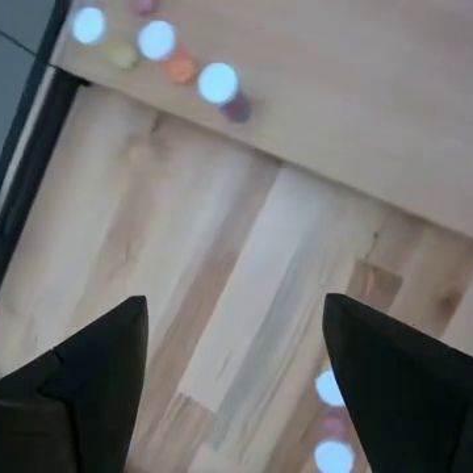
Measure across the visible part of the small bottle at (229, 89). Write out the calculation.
Physical size ≈ 2.1 cm
Edge pixels: (215, 104), (238, 81)
Size in the image = √((238 − 215)² + (104 − 81)²) = 33 px
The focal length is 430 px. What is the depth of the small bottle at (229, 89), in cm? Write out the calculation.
Depth = focal length × physical size / size in the image = 430 × 2.1 / 33 = 27.4 cm
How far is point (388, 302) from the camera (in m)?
0.35
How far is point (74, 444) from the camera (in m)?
0.06
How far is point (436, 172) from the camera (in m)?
0.30
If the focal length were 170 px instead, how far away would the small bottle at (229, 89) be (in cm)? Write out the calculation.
Depth = focal length × physical size / size in the image = 170 × 2.1 / 33 = 10.8 cm
